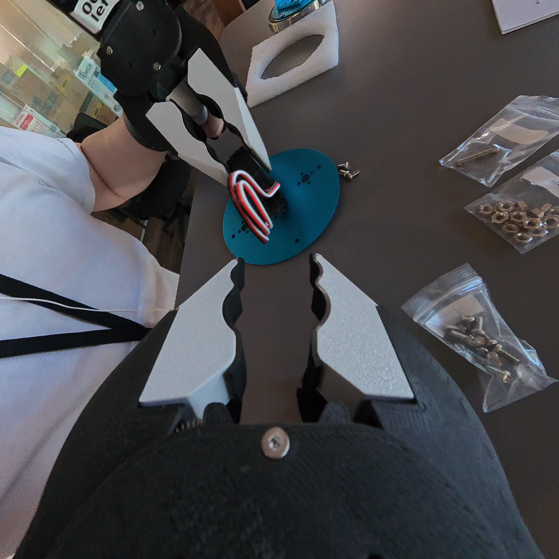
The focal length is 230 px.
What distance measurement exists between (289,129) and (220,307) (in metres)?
0.239

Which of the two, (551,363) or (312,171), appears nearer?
(551,363)

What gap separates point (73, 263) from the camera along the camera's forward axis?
0.245 m

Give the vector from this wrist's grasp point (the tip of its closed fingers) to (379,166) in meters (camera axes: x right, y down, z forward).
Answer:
(0.081, -0.077, 0.034)

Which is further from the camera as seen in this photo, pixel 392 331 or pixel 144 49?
pixel 144 49

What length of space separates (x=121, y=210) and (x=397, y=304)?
2063mm

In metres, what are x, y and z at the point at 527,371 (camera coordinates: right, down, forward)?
(0.105, 0.039, 0.099)

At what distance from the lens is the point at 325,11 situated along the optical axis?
28.9cm

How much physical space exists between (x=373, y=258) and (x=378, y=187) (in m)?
0.061

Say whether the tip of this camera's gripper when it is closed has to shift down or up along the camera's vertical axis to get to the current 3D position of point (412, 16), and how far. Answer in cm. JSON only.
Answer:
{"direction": "up", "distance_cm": 25.1}

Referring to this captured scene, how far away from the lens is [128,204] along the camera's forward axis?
1.655 meters

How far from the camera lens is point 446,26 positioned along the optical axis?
21.1 cm

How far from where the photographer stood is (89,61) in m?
2.492

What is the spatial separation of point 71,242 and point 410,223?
1.077 feet

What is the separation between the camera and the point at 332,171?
198 mm

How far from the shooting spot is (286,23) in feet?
1.065

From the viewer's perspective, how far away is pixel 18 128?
1822mm

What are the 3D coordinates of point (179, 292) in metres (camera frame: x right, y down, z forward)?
(-0.102, 0.013, 0.237)

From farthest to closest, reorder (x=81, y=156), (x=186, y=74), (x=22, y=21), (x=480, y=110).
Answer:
(x=22, y=21)
(x=81, y=156)
(x=186, y=74)
(x=480, y=110)

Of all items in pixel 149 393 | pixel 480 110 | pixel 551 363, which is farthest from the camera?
pixel 480 110

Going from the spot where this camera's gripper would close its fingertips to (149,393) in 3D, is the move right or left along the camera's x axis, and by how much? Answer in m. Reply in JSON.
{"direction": "left", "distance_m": 0.034}

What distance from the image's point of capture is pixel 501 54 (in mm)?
176

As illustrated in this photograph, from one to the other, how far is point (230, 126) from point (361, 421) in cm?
21.8

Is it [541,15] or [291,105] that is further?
[291,105]

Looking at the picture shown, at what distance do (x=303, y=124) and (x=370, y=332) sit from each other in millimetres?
247

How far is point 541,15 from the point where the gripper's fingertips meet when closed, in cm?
26.7

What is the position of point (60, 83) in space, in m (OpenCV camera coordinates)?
(-2.056, -1.839, 2.207)
